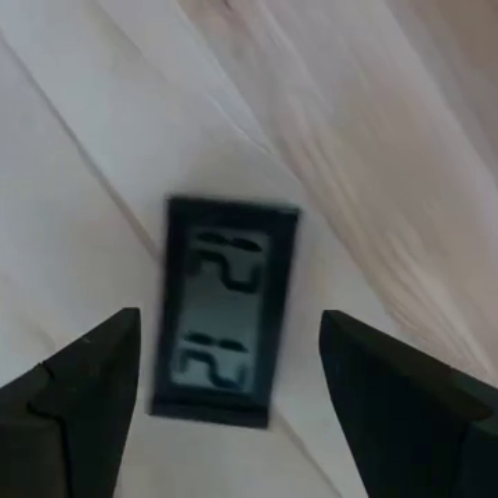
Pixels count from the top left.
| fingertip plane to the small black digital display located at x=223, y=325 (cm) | 1.2 |
